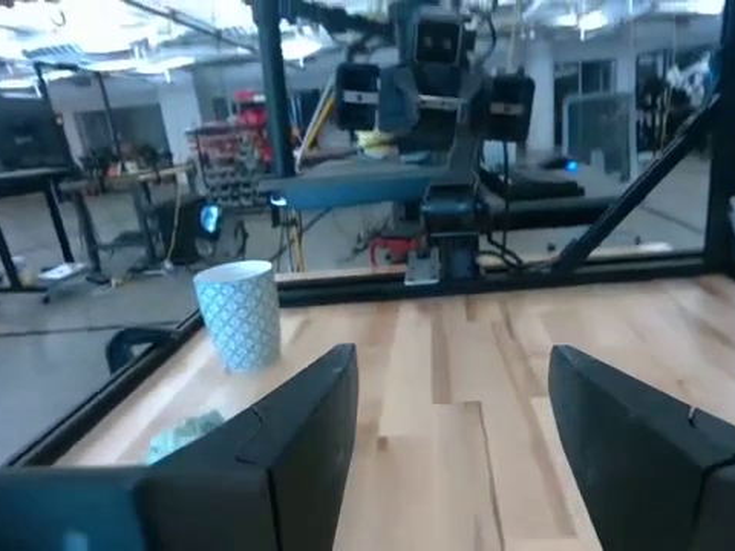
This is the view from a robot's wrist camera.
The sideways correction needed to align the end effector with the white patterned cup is 7.5 in left.
